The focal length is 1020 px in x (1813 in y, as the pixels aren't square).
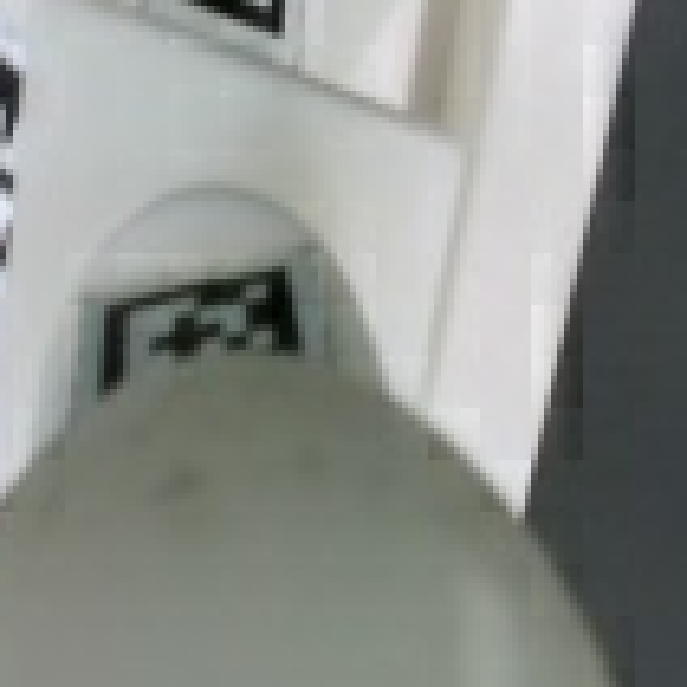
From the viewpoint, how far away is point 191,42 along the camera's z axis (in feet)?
0.405

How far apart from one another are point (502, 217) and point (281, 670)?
0.116 meters

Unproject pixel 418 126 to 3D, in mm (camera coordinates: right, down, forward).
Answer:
(9, -16, 132)

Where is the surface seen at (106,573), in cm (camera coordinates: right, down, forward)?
(-1.4, 0.8, 6.1)

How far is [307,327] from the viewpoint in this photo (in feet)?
0.335

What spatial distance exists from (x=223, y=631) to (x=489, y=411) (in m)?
0.122

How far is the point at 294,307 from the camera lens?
105 millimetres

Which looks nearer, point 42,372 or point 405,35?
point 42,372

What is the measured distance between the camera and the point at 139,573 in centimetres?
6.1

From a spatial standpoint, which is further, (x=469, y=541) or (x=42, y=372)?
(x=42, y=372)

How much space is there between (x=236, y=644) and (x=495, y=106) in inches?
4.53

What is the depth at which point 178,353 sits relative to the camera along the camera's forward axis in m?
0.101

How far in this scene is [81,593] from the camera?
0.200ft

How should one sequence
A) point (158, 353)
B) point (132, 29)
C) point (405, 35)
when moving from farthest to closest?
point (405, 35) > point (132, 29) > point (158, 353)

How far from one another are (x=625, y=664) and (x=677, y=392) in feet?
0.120

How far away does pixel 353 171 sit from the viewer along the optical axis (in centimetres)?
13.1

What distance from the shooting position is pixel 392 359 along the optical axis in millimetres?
137

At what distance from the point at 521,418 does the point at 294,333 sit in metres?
0.085

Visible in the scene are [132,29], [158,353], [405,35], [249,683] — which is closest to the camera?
[249,683]

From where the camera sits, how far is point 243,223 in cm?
11.4

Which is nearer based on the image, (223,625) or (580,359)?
(223,625)

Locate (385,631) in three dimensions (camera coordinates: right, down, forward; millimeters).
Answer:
(3, 10, 62)

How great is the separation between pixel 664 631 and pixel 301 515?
0.614ft
